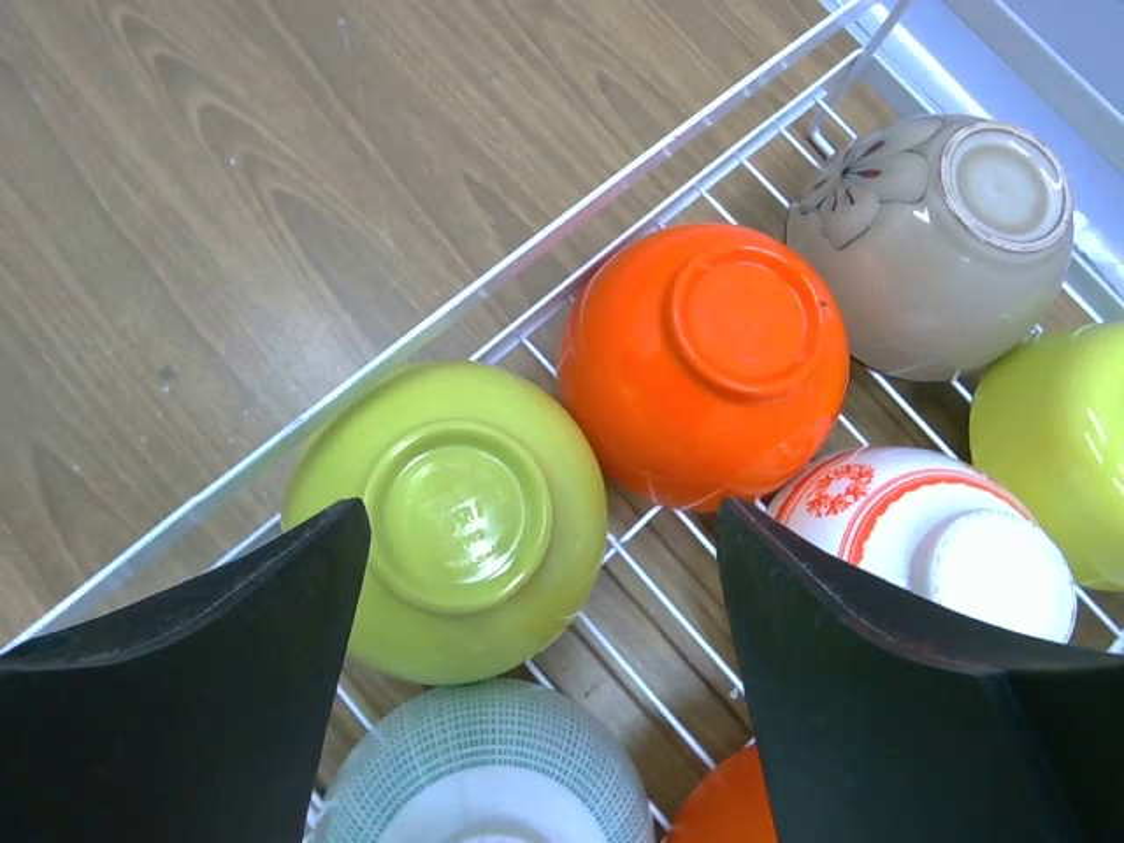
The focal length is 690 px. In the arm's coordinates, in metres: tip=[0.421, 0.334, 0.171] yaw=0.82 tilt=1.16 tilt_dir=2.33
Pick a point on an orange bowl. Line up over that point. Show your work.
Orange bowl: at (705, 364)
Going straight down, the gripper lands at: (523, 541)
Error right in the image ≈ 0.056 m
Error up in the image ≈ 0.055 m
Image right, in the arm's axes = (cos(yaw), sin(yaw)) = (cos(0.82), sin(0.82)) = (0.682, 0.731)
Image up, in the arm's axes = (-sin(yaw), cos(yaw)) = (-0.731, 0.682)
Move = error right × image right + error up × image up = 0.056 × (0.682, 0.731) + 0.055 × (-0.731, 0.682) = (-0.002, 0.078) m
New position = tip + move = (0.421, 0.334) + (-0.002, 0.078) = (0.419, 0.412) m
Distance to move = √((-0.002)² + 0.078²) = 0.078 m
Lined up before moving (within 0.02 m)? 0.078 ≥ 0.02, so no
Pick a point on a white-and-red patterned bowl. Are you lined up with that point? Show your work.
White-and-red patterned bowl: at (907, 513)
Going straight down, the gripper lands at: (523, 541)
Error right in the image ≈ 0.127 m
Error up in the image ≈ 0.010 m
Image right, in the arm's axes = (cos(yaw), sin(yaw)) = (cos(0.82), sin(0.82)) = (0.682, 0.731)
Image up, in the arm's axes = (-sin(yaw), cos(yaw)) = (-0.731, 0.682)
Move = error right × image right + error up × image up = 0.127 × (0.682, 0.731) + 0.010 × (-0.731, 0.682) = (0.079, 0.100) m
New position = tip + move = (0.421, 0.334) + (0.079, 0.100) = (0.500, 0.434) m
Distance to move = √(0.079² + 0.100²) = 0.127 m
Lined up (within 0.02 m)? 0.127 ≥ 0.02, so no
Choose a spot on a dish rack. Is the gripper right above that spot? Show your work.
Dish rack: at (645, 657)
Going straight down, the gripper lands at: (523, 541)
Error right in the image ≈ 0.060 m
Error up in the image ≈ -0.036 m
Image right, in the arm's axes = (cos(yaw), sin(yaw)) = (cos(0.82), sin(0.82)) = (0.682, 0.731)
Image up, in the arm's axes = (-sin(yaw), cos(yaw)) = (-0.731, 0.682)
Move = error right × image right + error up × image up = 0.060 × (0.682, 0.731) + (-0.036) × (-0.731, 0.682) = (0.067, 0.019) m
New position = tip + move = (0.421, 0.334) + (0.067, 0.019) = (0.488, 0.353) m
Distance to move = √(0.067² + 0.019²) = 0.070 m
Lined up (within 0.02 m)? 0.070 ≥ 0.02, so no
